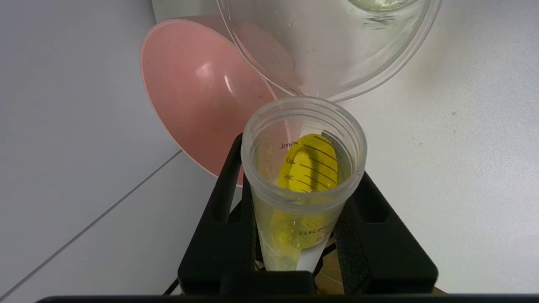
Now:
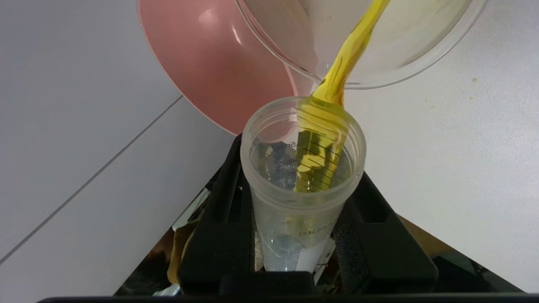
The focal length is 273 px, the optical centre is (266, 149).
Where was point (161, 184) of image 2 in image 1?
[149, 248]
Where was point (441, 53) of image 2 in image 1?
[419, 90]
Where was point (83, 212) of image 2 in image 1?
[57, 277]
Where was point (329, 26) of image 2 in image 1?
[315, 74]
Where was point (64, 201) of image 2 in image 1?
[38, 263]
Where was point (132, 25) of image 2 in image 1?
[133, 84]
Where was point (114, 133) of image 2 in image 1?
[104, 188]
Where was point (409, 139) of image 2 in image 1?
[402, 180]
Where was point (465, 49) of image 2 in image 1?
[440, 85]
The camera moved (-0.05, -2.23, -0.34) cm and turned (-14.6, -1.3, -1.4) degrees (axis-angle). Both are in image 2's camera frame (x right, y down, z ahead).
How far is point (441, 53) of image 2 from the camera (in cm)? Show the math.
Same point in image 1: (419, 90)
Lens distortion: small
Corrected for the turn = (419, 90) rotated by (14.6, 1.3, 1.4) degrees = (445, 14)
Shift in y = 14 - 53 = -39 px
Pixels from centre = 14 - 149 = -135 px
Depth = (focal length * move down - pixels from centre * move ahead) / shift = (273 * (-2.23) - (-135) * (-0.34)) / (-39) = (-608.79 - 45.9) / (-39) = -654.69 / (-39) = 16.8 cm
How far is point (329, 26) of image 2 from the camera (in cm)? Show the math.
Same point in image 1: (315, 74)
Lens distortion: small
Corrected for the turn = (315, 74) rotated by (14.6, 1.3, 1.4) degrees = (330, -7)
Shift in y = -7 - 26 = -33 px
Pixels from centre = -7 - 149 = -156 px
Depth = (focal length * move down - pixels from centre * move ahead) / shift = (273 * (-2.23) - (-156) * (-0.34)) / (-33) = (-608.79 - 53.04) / (-33) = -661.83 / (-33) = 20.1 cm
